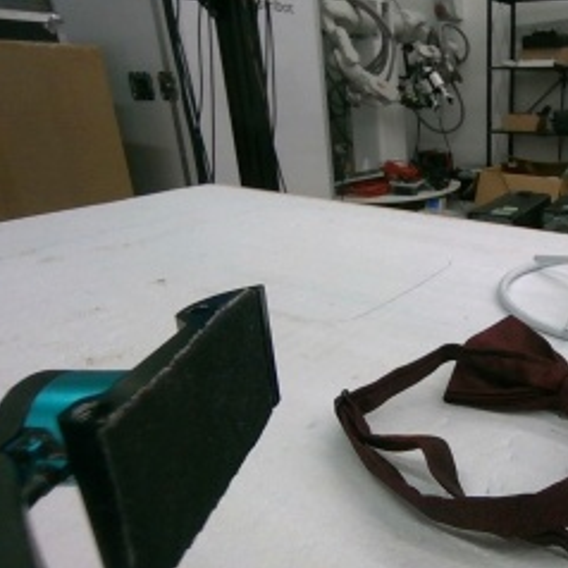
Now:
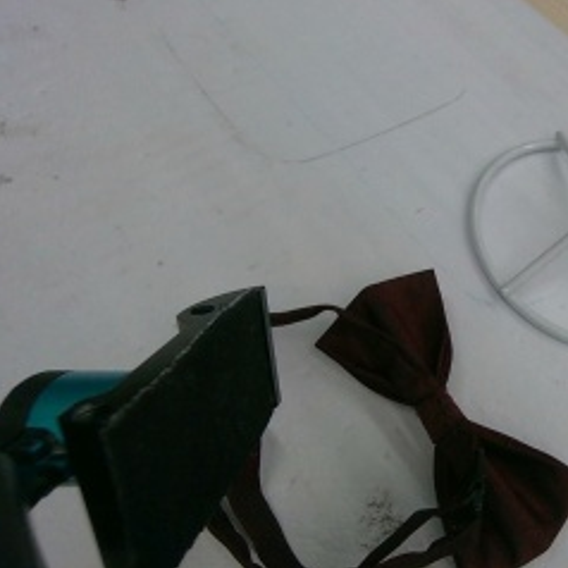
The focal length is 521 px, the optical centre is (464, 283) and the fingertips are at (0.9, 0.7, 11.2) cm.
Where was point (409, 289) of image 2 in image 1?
[501, 332]
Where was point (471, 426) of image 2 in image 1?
out of view
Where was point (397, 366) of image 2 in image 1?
[526, 370]
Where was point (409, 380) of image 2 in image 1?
[541, 375]
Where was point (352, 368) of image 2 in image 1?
[484, 401]
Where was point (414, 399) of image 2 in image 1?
[554, 388]
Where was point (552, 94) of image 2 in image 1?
[513, 249]
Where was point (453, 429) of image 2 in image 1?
out of view
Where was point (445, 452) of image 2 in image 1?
out of view
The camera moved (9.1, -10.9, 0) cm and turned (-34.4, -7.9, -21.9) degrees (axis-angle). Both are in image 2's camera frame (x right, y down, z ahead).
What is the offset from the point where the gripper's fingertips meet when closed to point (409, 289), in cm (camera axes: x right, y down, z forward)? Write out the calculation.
Same point in image 1: (501, 332)
Lens distortion: small
Corrected for the turn = (501, 332) rotated by (34.4, 7.9, 21.9) degrees = (627, 29)
Disparity in y = 29 − 289 = -260 px
Pixels from centre = 29 − 283 = -254 px
Depth = (focal length × move down − pixels from centre × move ahead) ÷ disparity = (521 × (-10.9) − (-254) × 0) ÷ (-260) = (-5678.9 − 0) ÷ (-260) = -5678.9 ÷ (-260) = 21.8 cm
Right of the camera = (x − centre x) × depth ÷ focal length = (409 − 464) × 21.8 ÷ 521 = -2.3 cm
Down from the camera = (y − centre y) × depth ÷ focal length = (289 − 283) × 21.8 ÷ 521 = 0.3 cm
Offset = (right, down, depth) − fingertips = (-2.3, 0.3, 21.8) − (0.9, 0.7, 11.2) = (-3.2, -0.4, 10.6) cm
Between the fingers? no
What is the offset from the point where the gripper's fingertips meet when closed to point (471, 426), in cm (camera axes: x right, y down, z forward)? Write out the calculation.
Same point in image 1: out of view, so can't triangulate
Depth by eye ≈ 19.4 cm
Right of the camera = (x − centre x) × depth ÷ focal length = (471 − 464) × 19.4 ÷ 521 = 0.3 cm
Down from the camera = (y − centre y) × depth ÷ focal length = (426 − 283) × 19.4 ÷ 521 = 5.3 cm
Offset = (right, down, depth) − fingertips = (0.3, 5.3, 19.4) − (0.9, 0.7, 11.2) = (-0.6, 4.6, 8.2) cm
Between the fingers? no
